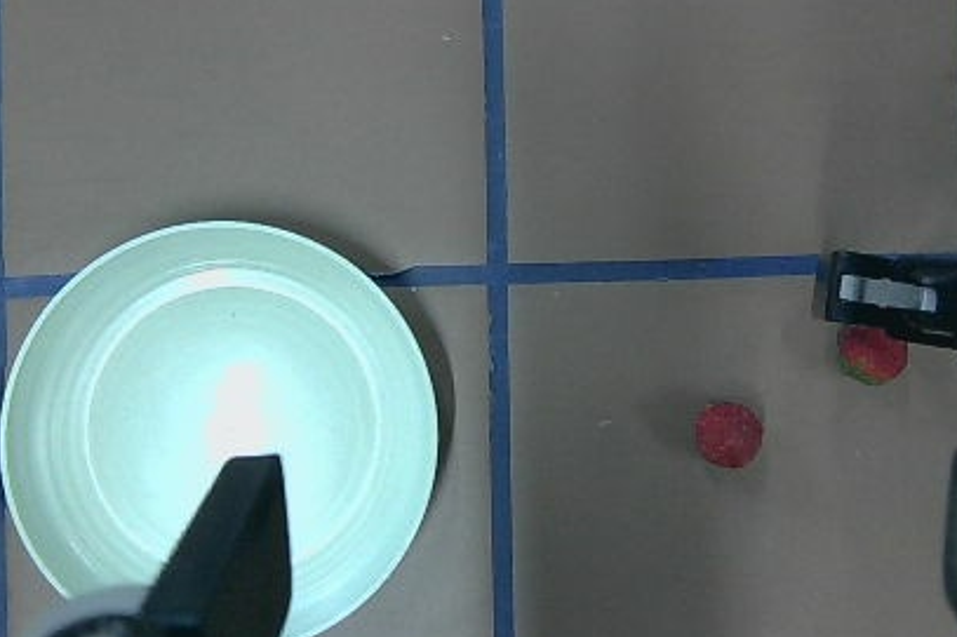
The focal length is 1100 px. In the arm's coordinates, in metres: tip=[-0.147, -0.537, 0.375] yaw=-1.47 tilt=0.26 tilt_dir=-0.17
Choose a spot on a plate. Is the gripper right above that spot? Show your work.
Plate: pixel (205, 344)
Spot straight below the gripper: (525, 330)
Gap right in the picture ≈ -0.149 m
Gap up in the picture ≈ -0.004 m
Picture right, in the arm's axes = (cos(yaw), sin(yaw)) = (cos(-1.47), sin(-1.47)) = (0.101, -0.995)
Picture up, in the arm's axes = (-sin(yaw), cos(yaw)) = (0.995, 0.101)
Move = gap right × picture right + gap up × picture up = -0.149 × (0.101, -0.995) + (-0.004) × (0.995, 0.101) = (-0.019, 0.148) m
New position = tip + move = (-0.147, -0.537) + (-0.019, 0.148) = (-0.166, -0.389) m
Distance to move = √((-0.019)² + 0.148²) = 0.149 m
Lined up (within 0.02 m)? 0.149 ≥ 0.02, so no
